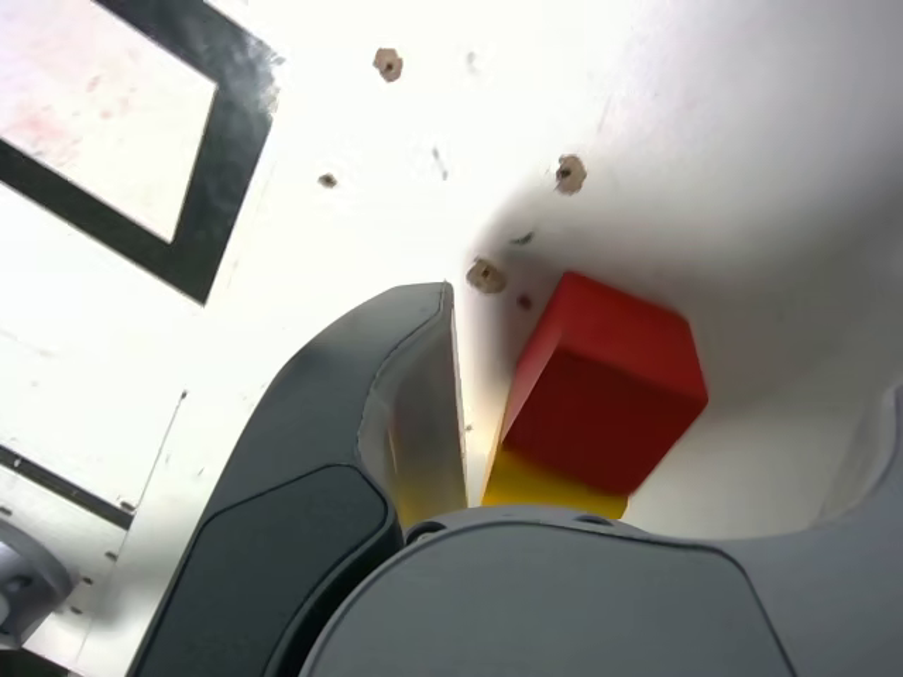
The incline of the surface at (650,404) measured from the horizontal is 3 degrees.
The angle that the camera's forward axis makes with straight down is 36 degrees.
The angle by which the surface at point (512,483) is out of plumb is 78 degrees.
